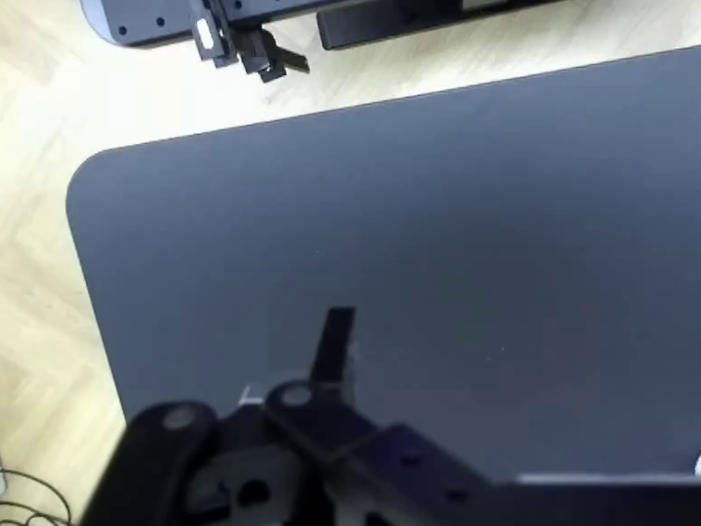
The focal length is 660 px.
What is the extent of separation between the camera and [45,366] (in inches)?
60.30

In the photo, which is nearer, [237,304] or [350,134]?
[350,134]

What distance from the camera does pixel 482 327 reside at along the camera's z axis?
0.57 metres

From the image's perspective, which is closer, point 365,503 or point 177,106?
point 365,503

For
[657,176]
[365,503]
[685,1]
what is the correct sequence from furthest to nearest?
[685,1], [657,176], [365,503]

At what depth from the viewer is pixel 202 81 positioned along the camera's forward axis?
51.98 inches

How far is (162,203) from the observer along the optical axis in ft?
1.94

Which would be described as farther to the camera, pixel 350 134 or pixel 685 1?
pixel 685 1

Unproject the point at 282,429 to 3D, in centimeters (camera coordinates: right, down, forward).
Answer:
(-1.1, 2.7, 11.0)

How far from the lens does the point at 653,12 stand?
1.15 metres

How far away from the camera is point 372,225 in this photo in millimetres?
564

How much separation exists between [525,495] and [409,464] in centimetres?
1.7

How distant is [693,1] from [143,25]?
3.366 ft

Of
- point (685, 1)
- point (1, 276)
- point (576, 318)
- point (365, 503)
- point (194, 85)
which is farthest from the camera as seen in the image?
point (1, 276)

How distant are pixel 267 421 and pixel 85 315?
147.6cm

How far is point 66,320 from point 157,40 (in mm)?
1105

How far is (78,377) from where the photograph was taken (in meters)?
1.52

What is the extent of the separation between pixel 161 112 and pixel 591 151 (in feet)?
3.36

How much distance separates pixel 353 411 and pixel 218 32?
43.8 cm

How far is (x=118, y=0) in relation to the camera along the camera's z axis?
521 millimetres

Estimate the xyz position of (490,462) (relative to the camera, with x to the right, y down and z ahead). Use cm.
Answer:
(12.8, 18.2, 59.9)

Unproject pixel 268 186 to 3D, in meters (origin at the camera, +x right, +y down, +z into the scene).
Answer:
(-0.069, -0.065, 0.571)

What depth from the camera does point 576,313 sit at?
0.55 m
